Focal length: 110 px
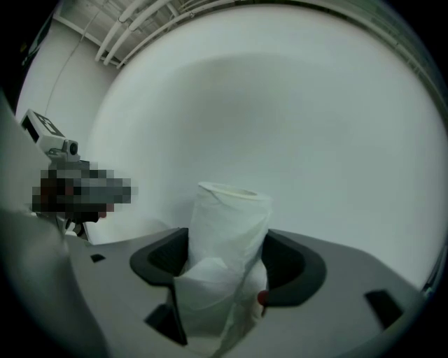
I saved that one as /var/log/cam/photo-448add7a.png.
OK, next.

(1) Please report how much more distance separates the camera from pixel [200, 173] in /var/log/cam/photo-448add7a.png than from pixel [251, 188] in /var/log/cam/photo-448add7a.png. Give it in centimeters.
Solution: About 2.3 centimetres.
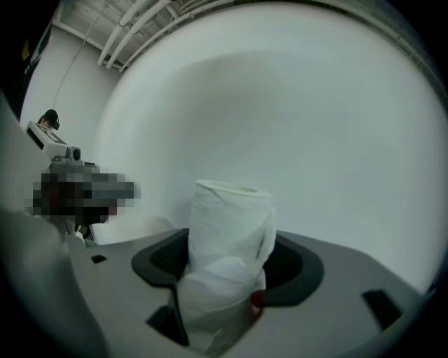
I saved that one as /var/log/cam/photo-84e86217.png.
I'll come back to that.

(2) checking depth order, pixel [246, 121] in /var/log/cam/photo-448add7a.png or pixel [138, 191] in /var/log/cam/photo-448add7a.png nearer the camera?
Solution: Closer: pixel [246, 121] in /var/log/cam/photo-448add7a.png
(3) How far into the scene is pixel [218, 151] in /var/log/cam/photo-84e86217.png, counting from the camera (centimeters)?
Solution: That's 15.3 centimetres.
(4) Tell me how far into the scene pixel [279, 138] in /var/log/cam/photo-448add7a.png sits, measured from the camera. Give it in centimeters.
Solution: 12.8 centimetres, roughly.
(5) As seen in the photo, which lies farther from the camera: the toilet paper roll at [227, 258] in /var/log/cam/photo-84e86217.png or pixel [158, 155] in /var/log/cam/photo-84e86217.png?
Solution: The farther one is pixel [158, 155] in /var/log/cam/photo-84e86217.png.
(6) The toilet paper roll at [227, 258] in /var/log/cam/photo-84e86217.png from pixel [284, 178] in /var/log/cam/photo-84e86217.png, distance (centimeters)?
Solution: About 10.9 centimetres, straight-line.
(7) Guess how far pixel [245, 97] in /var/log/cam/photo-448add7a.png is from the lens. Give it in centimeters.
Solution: Roughly 14.4 centimetres.
